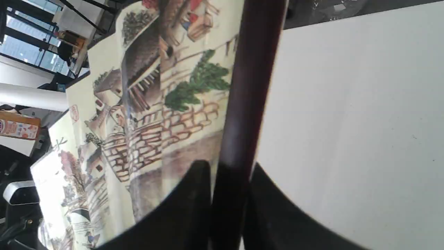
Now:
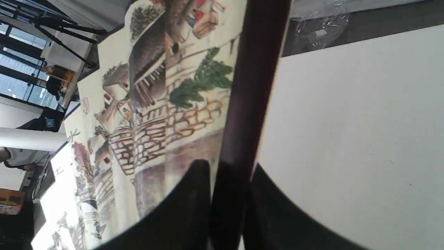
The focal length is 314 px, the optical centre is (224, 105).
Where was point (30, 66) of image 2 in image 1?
[41, 31]
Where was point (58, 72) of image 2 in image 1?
[69, 37]
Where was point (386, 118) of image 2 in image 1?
[415, 90]
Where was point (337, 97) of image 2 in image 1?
[362, 68]
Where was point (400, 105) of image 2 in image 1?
[431, 77]
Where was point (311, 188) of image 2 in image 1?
[329, 158]
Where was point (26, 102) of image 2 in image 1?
[38, 67]
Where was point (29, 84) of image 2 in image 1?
[40, 49]
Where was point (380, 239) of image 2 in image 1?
[400, 211]
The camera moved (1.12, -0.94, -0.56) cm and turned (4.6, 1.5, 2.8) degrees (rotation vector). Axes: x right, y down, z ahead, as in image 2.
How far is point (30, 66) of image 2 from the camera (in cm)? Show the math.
Same point in image 1: (41, 31)
Lens distortion: small
With the camera's turn undone = (41, 31) rotated by (-4.6, -1.5, -2.8) degrees = (30, 65)
Disparity in y = 65 − 66 = -1 px, too small to triangulate
Estimated depth ≈ 397.4 cm
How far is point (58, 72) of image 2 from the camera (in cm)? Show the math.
Same point in image 1: (69, 37)
Lens distortion: small
With the camera's turn undone = (69, 37) rotated by (-4.6, -1.5, -2.8) degrees = (58, 70)
Disparity in y = 70 − 72 = -2 px, too small to triangulate
Estimated depth ≈ 300.7 cm
